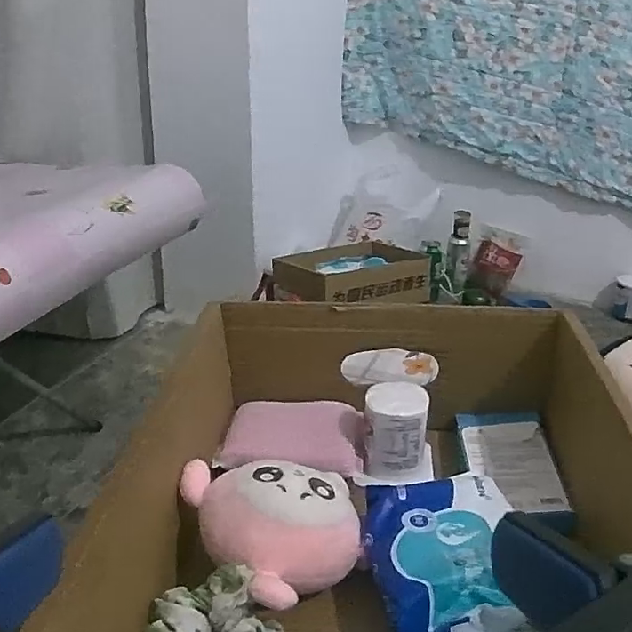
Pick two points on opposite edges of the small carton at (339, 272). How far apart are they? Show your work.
Actual size ≈ 37.5 cm
Opposite edges: (271, 272), (430, 272)
Apparent size = 430 − 271 = 159 px
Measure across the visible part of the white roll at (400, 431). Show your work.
Actual size ≈ 4.3 cm
Opposite edges: (367, 431), (426, 431)
Apparent size = 426 − 367 = 59 px
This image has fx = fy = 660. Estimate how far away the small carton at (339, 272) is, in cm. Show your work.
Depth = focal length × actual size ÷ apparent size = 660 × 37.5 ÷ 159 = 155.7 cm
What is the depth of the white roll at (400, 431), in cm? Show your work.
Depth = focal length × actual size ÷ apparent size = 660 × 4.3 ÷ 59 = 48.1 cm
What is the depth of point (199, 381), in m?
0.469
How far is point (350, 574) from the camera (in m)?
0.403
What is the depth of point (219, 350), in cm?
51.8
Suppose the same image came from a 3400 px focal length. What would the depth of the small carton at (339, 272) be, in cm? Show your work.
Depth = focal length × actual size ÷ apparent size = 3400 × 37.5 ÷ 159 = 801.9 cm
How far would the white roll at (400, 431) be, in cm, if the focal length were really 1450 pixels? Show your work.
Depth = focal length × actual size ÷ apparent size = 1450 × 4.3 ÷ 59 = 105.7 cm
